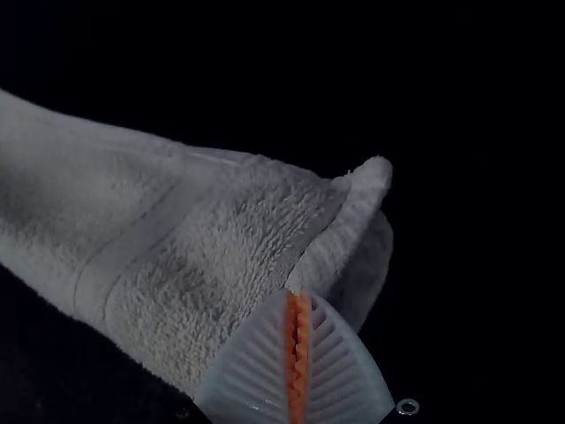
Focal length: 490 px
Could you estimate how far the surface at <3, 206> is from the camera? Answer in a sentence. From the viewpoint of this photo, the surface at <3, 206> is 0.167 meters away.
